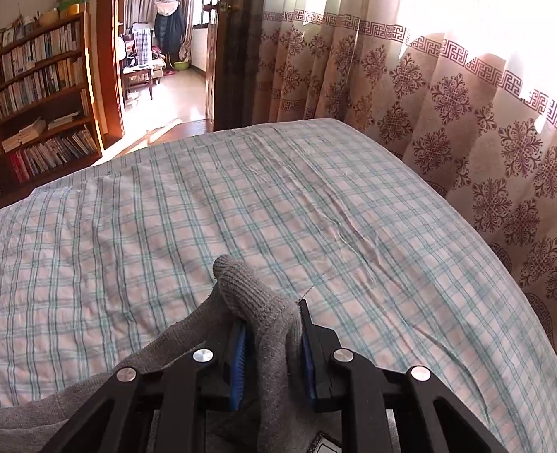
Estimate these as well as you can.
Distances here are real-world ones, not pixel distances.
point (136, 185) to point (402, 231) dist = 16 inches
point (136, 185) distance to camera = 14 inches
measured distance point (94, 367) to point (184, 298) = 5 inches
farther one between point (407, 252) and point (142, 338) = point (407, 252)
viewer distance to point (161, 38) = 130 inches
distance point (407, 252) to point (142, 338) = 13 inches
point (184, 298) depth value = 9 inches
